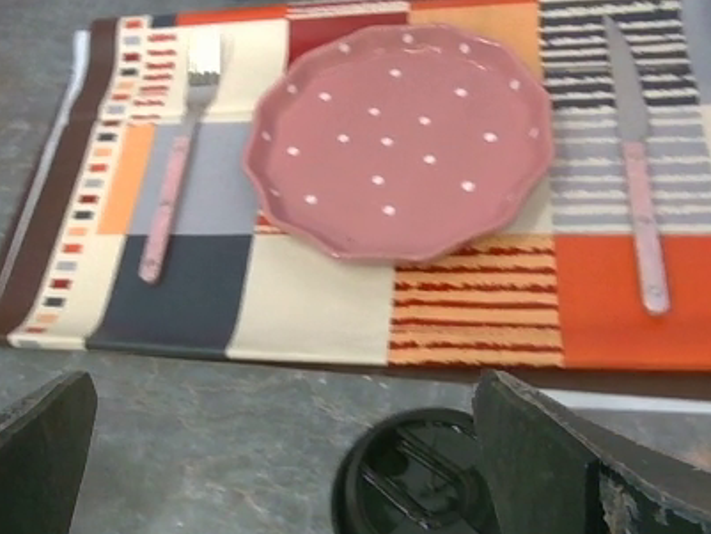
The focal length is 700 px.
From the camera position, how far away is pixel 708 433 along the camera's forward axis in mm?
352

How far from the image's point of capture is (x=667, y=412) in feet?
1.181

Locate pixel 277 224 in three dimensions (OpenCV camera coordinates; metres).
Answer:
(-0.049, -0.026, 0.427)

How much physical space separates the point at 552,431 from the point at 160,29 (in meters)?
0.531

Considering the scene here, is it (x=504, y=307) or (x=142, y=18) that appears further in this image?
(x=142, y=18)

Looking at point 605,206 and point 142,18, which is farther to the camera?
point 142,18

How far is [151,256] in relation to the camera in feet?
1.451

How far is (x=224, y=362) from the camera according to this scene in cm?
40.5

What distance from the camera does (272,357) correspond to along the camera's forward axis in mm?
399

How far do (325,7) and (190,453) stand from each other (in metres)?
0.351

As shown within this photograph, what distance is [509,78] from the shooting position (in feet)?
1.548

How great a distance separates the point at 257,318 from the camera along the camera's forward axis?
415 mm

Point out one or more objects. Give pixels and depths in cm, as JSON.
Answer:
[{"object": "pink plate", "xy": [403, 141], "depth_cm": 46.2}, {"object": "black lid", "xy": [417, 486], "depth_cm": 29.4}, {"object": "fork", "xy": [176, 149], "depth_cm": 48.6}, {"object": "knife", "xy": [637, 169], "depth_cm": 43.1}, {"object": "placemat", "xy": [307, 302], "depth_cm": 41.7}]

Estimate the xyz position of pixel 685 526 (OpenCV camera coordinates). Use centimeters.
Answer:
(3.5, 2.7, 7.5)

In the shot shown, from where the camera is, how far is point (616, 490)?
9.0cm

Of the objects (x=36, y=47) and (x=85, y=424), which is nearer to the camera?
(x=85, y=424)

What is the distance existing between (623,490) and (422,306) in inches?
12.48

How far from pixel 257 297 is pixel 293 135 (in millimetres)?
123
